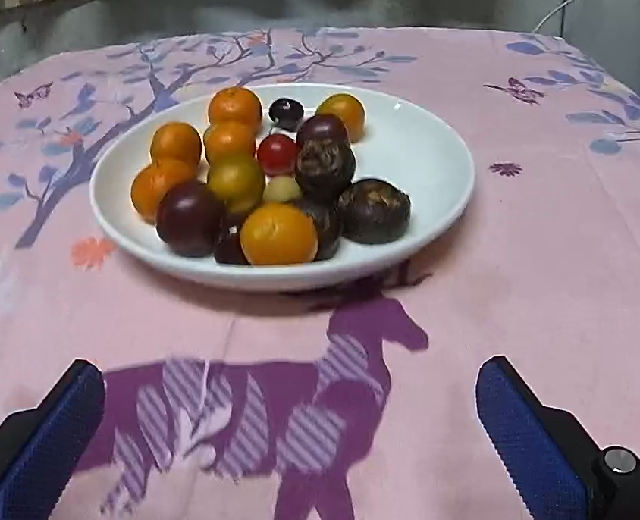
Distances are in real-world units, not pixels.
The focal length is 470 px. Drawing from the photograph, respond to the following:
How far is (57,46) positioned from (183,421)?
130.6cm

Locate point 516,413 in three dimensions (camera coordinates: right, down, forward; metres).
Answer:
(0.043, 0.034, 0.092)

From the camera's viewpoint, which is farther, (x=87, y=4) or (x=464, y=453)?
(x=87, y=4)

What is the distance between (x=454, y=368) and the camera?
0.674 feet

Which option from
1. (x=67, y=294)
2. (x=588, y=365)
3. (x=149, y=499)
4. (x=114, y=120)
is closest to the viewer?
(x=149, y=499)

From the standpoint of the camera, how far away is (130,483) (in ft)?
0.54

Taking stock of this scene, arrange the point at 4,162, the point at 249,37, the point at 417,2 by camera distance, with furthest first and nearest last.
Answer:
the point at 417,2, the point at 249,37, the point at 4,162

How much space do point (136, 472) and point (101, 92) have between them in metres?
0.46

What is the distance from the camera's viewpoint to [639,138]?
359mm

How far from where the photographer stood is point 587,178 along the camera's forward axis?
31.7 cm

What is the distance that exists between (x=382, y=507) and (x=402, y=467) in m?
0.02

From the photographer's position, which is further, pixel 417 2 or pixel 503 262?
pixel 417 2

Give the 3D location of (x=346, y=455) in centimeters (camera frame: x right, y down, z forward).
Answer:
(1.1, 7.9, 17.7)

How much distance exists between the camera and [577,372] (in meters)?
0.20

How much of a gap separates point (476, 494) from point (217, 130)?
0.27 metres

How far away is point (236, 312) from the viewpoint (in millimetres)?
235

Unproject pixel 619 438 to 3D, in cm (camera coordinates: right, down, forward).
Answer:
(13.3, 8.0, 16.5)

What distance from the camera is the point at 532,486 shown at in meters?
0.08

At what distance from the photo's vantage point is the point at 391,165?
33.6cm

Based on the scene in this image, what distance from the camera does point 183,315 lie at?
0.23m

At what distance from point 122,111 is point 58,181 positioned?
0.452ft

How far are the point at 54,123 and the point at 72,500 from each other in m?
0.42
